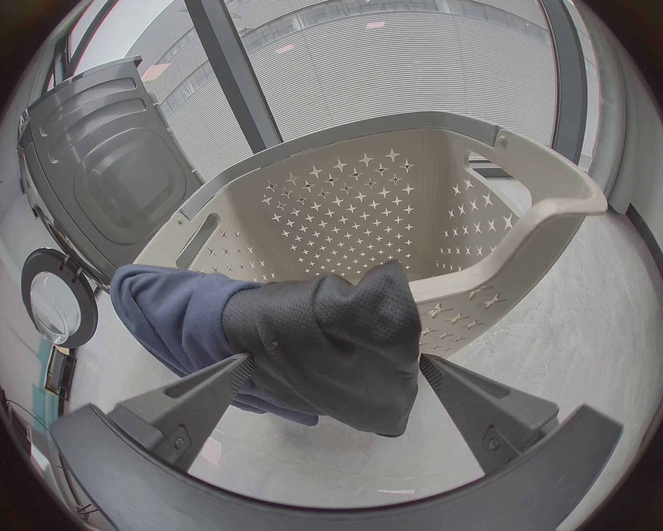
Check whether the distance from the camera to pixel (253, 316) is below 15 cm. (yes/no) Yes.
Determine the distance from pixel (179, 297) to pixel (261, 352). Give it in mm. Approx. 65 mm.
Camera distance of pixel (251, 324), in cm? Approx. 7.7 cm.
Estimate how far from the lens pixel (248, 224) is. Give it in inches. Approx. 12.0 in.
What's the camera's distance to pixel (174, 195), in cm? Approx. 37.2 cm.
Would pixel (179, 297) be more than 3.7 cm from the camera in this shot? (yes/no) Yes.
